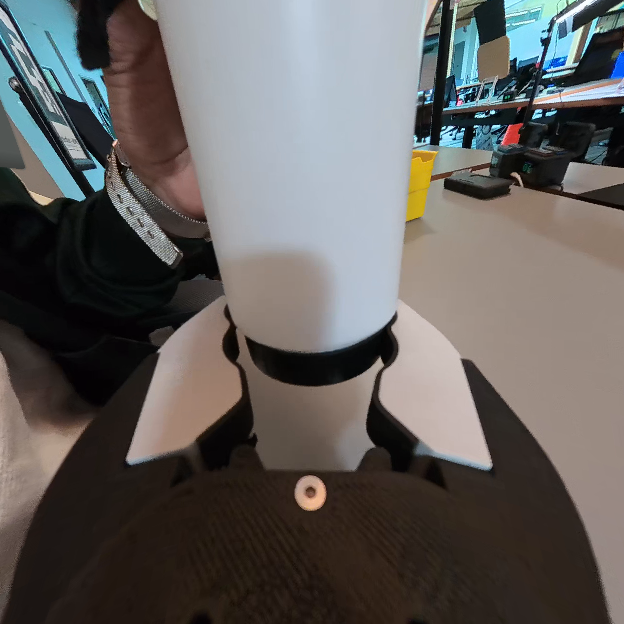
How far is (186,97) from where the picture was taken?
0.07 m

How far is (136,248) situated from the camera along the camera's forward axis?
0.20 meters

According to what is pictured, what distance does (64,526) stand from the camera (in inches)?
1.91

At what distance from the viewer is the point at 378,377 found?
0.08 metres

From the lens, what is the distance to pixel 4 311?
0.709 feet

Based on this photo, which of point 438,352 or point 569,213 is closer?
point 438,352

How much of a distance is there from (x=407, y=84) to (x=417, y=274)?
0.968 feet

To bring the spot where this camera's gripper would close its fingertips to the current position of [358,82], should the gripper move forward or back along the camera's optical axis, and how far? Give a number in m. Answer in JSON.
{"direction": "back", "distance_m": 0.087}

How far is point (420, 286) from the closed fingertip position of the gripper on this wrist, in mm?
218

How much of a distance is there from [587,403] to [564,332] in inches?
2.86

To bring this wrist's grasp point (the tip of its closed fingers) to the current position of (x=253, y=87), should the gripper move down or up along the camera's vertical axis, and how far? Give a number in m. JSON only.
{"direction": "up", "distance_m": 0.043}

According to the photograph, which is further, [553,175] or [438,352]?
[553,175]

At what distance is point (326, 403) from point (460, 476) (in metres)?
0.16

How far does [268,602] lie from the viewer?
1.51 inches

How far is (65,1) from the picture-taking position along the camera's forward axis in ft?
12.32

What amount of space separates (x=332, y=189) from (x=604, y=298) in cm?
32.8

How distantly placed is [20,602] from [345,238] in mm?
92

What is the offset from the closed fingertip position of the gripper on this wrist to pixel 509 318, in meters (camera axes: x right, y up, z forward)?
(0.189, -0.013, 0.105)

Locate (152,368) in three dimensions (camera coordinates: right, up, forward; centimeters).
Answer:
(-5.1, -1.8, 8.3)

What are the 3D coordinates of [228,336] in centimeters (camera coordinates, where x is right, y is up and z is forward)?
(-3.1, -0.9, 9.8)

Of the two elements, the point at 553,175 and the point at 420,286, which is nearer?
the point at 420,286

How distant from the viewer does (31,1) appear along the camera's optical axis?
319.5cm

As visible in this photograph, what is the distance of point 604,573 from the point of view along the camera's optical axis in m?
0.12

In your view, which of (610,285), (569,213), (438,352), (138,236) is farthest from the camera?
(569,213)

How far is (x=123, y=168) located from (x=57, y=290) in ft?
0.54

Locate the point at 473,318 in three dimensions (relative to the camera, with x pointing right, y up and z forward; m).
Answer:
(0.160, -0.007, 0.259)

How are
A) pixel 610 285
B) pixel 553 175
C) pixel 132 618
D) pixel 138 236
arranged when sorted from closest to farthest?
1. pixel 132 618
2. pixel 138 236
3. pixel 610 285
4. pixel 553 175
